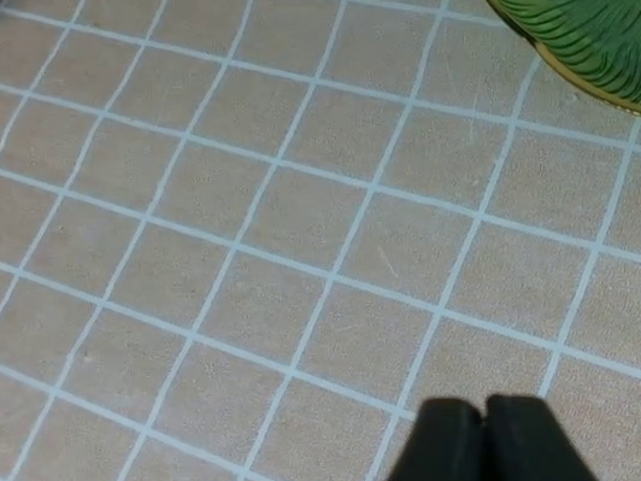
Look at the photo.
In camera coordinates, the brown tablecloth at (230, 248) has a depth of 17.7 in.
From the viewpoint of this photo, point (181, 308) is 17.6 in away.
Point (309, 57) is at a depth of 18.4 in.
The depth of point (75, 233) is 19.1 in.
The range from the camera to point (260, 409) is 16.3 in.
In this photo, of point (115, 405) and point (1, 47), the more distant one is point (1, 47).
